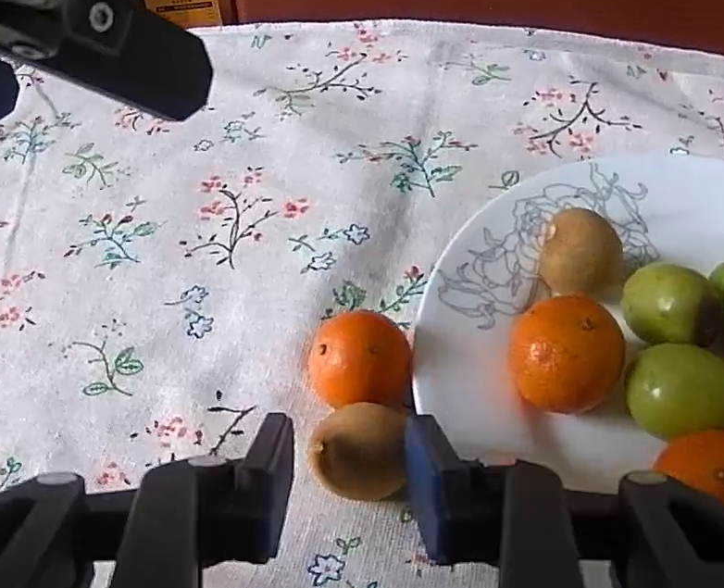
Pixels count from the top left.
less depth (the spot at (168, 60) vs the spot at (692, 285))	The spot at (168, 60).
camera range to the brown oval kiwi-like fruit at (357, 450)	0.169 metres.
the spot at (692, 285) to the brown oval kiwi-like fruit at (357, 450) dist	0.106 metres.
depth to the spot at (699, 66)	0.319 metres.
